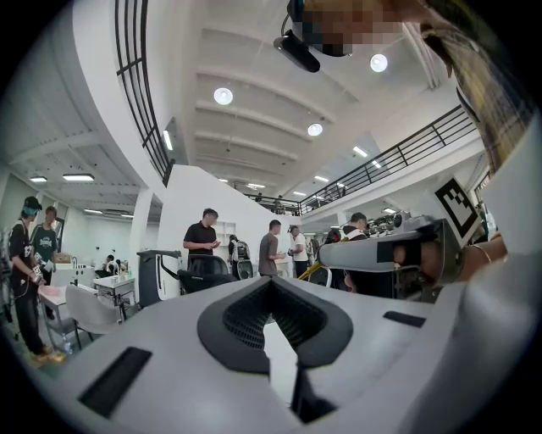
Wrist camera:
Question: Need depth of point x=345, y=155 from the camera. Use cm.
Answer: Approx. 515.4 centimeters.

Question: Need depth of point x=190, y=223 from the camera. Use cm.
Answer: Approx. 297.7 centimeters.

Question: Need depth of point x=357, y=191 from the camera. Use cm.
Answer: Approx. 357.3 centimeters.

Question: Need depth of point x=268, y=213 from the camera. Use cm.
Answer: Approx. 414.0 centimeters.

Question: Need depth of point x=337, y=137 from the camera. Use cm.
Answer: Approx. 446.0 centimeters.

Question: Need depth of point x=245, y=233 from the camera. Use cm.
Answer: Approx. 351.2 centimeters.

